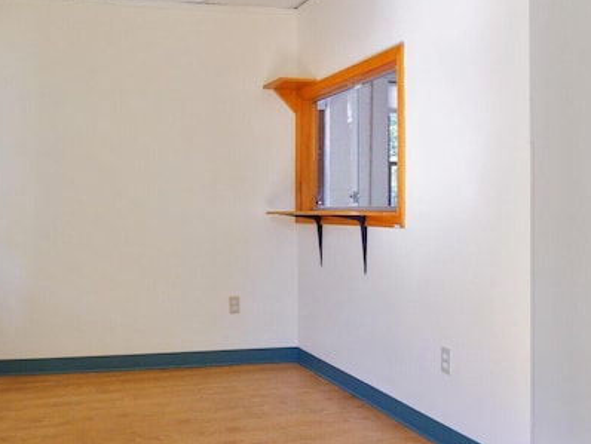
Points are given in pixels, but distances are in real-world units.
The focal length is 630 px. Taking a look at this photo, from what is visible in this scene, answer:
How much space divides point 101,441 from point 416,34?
2.42 meters

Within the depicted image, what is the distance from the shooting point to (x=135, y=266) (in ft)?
13.4

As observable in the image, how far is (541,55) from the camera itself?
2.43m

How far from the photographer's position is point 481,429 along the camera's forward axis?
2.68m

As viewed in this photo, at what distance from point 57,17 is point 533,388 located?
3.41m

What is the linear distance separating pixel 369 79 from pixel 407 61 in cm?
46

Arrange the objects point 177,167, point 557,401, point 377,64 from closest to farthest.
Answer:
point 557,401
point 377,64
point 177,167

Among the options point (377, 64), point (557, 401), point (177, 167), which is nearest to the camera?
point (557, 401)

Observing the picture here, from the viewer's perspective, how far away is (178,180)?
4.18m

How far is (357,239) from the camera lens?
11.9 feet

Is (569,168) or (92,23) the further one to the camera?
(92,23)

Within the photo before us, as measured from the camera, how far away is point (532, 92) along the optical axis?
7.92ft

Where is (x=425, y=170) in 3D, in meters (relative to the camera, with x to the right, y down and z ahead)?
(0.60, -0.25, 3.03)

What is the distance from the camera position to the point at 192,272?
421cm

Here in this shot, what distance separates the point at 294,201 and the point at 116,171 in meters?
1.25

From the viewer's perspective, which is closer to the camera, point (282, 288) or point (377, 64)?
point (377, 64)

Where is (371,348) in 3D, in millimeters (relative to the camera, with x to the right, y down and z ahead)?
(407, 684, 3487)

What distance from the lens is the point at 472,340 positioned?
2728 millimetres

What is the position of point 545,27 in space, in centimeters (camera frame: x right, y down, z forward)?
(93, -73, 244)

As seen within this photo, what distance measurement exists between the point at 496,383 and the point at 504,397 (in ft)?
0.19

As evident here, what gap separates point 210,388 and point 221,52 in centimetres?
222

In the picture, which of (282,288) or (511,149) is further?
(282,288)

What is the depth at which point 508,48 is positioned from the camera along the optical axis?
8.25 ft
